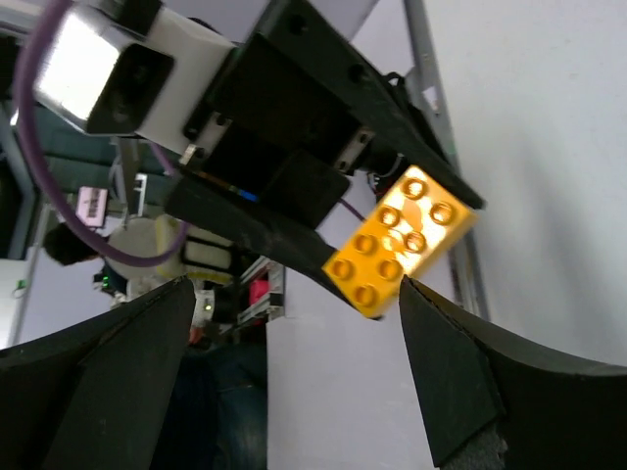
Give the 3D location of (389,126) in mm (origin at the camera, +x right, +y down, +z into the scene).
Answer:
(33, -50, 169)

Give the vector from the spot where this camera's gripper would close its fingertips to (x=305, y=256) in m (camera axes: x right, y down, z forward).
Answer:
(0.002, -0.009, 0.042)

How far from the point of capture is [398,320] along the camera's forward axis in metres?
0.486

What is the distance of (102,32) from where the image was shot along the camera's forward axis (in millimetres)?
137

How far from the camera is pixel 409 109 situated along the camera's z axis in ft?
0.712

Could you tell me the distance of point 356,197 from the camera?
24.46 inches

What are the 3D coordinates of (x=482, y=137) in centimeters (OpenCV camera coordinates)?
(17.9, -10.9, 40.4)

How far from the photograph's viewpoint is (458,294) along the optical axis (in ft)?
1.334

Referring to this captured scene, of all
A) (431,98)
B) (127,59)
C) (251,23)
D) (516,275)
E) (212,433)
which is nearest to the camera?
(127,59)

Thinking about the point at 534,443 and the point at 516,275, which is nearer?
the point at 534,443

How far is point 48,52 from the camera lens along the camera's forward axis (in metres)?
0.142

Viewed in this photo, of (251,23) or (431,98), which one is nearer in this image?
(431,98)

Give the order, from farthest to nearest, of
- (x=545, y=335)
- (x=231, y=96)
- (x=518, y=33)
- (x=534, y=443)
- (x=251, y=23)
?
(x=251, y=23) → (x=518, y=33) → (x=545, y=335) → (x=231, y=96) → (x=534, y=443)

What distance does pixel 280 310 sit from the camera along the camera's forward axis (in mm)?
884

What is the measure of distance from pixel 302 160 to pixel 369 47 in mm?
530

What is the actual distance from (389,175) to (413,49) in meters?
0.183

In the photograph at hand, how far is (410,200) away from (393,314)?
0.357 metres

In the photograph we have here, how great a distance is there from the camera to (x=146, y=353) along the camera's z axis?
10.5 cm

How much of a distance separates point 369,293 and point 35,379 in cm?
12.5

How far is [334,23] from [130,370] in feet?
2.381

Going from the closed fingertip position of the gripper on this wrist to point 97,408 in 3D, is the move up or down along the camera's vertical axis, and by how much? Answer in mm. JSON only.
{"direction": "down", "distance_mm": 19}

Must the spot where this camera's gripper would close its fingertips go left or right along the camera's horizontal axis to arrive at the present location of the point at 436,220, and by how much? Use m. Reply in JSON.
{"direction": "right", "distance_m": 0.056}

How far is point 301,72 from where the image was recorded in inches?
7.18

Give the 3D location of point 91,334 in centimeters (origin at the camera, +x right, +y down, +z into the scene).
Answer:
(-5.1, 2.1, 8.7)

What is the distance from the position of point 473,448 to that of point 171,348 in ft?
0.300

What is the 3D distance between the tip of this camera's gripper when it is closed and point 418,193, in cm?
6.3

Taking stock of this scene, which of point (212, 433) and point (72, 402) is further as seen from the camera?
point (212, 433)
